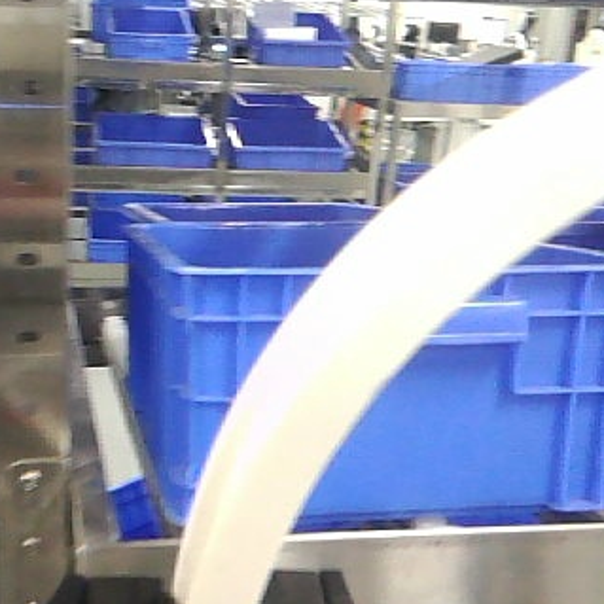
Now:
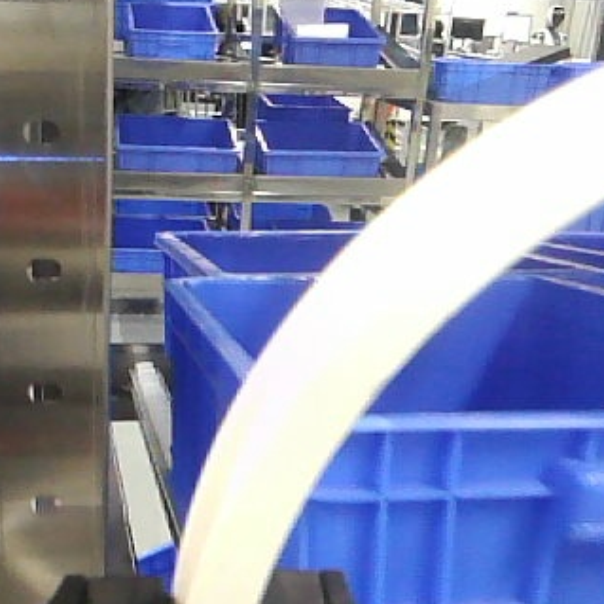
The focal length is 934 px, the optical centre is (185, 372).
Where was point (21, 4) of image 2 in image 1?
[13, 10]
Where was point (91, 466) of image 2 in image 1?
[71, 375]
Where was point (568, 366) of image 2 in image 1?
hidden
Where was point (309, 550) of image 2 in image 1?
hidden
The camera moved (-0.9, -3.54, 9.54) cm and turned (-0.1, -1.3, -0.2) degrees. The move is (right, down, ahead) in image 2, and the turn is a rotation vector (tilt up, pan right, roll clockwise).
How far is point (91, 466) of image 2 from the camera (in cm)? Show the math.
In image 1: (71, 375)
Lens distortion: small
With the camera's turn undone = (71, 375) rotated by (0.1, 1.3, 0.2) degrees = (92, 373)
Disparity in y = 373 - 466 = -93 px
Pixels from centre = 373 - 372 = 1 px
Depth = (focal length × move down - pixels from centre × move ahead) / disparity = (934 × (-3.54) - 1 × 9.54) / (-93) = (-3306.36 - 9.54) / (-93) = -3315.9 / (-93) = 35.7 cm
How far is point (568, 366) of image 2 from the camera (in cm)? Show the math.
In image 1: hidden, so can't triangulate
Estimated depth ≈ 69.7 cm
